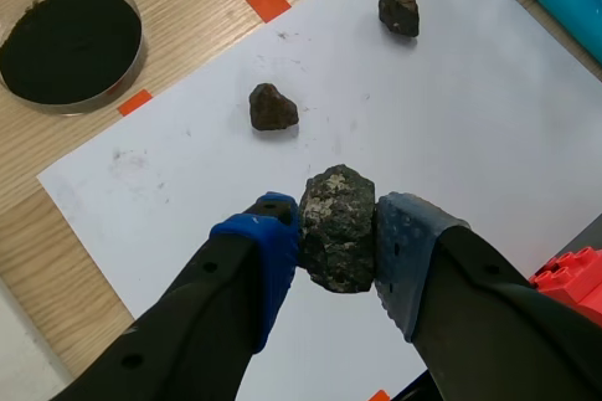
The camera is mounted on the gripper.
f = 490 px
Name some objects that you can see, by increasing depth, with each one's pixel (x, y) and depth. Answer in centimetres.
- small brown rock: [269, 109]; 26.4 cm
- orange tape strip: [142, 97]; 28.0 cm

